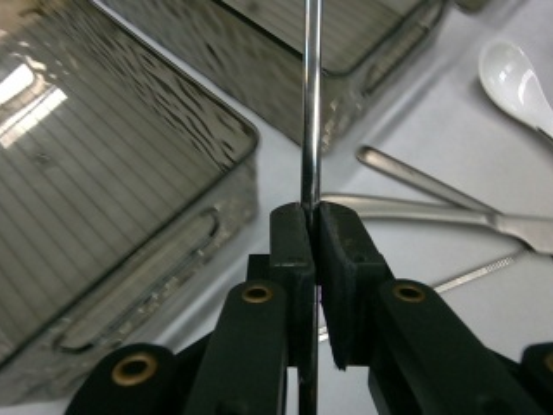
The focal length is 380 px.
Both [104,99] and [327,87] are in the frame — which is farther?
[104,99]

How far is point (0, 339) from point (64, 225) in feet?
0.22

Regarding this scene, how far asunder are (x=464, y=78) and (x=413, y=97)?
44mm

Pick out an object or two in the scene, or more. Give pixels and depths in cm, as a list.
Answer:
- chopstick [311,104]: 9.2 cm

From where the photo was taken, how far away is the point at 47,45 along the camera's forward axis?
0.924 ft

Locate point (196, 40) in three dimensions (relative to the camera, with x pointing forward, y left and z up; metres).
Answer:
(0.241, 0.052, 0.107)

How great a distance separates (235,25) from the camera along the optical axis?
0.647 ft

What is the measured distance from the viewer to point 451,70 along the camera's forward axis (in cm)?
27.7

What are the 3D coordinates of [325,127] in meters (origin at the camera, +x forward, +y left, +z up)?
(0.210, -0.028, 0.045)

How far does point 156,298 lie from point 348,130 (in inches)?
6.07

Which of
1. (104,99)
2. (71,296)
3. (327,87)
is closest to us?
(327,87)

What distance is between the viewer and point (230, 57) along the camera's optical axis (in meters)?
0.23

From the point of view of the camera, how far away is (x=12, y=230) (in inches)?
8.80

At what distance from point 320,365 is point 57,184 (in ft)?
0.63

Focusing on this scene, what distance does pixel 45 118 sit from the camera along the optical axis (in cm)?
25.6

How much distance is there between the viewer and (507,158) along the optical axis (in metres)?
0.25

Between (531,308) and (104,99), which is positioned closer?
(531,308)

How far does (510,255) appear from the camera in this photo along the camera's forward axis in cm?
22.2
